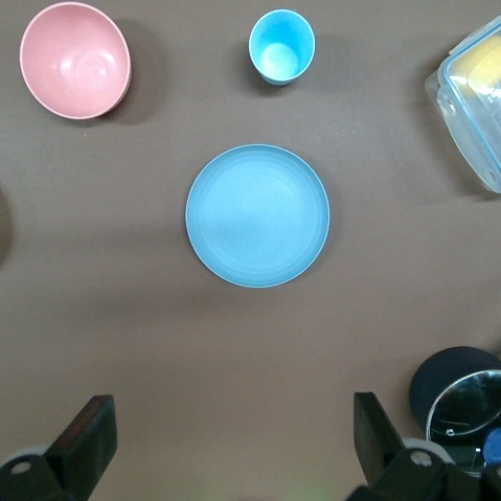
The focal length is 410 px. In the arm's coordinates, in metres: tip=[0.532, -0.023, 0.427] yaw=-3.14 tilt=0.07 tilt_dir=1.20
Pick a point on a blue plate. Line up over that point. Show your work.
Blue plate: pixel (256, 205)
Going straight down, the gripper lands at: (260, 238)
Error right in the picture ≈ -0.005 m
Error up in the picture ≈ 0.048 m
Picture right, in the arm's axes = (cos(yaw), sin(yaw)) = (cos(-3.14), sin(-3.14)) = (-1.000, -0.002)
Picture up, in the arm's axes = (-sin(yaw), cos(yaw)) = (0.002, -1.000)
Move = error right × picture right + error up × picture up = -0.005 × (-1.000, -0.002) + 0.048 × (0.002, -1.000) = (0.005, -0.048) m
New position = tip + move = (0.532, -0.023) + (0.005, -0.048) = (0.537, -0.071) m
Length of the move = √(0.005² + (-0.048)²) = 0.048 m
Lined up before the move (within 0.02 m)? 0.048 ≥ 0.02, so no
